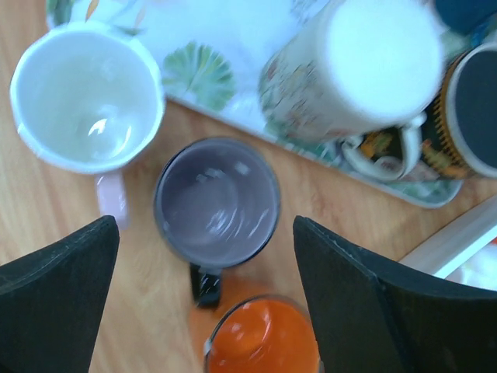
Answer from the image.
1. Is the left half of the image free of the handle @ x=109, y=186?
no
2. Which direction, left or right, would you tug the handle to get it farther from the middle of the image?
left
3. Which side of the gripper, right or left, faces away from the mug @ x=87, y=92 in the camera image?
right
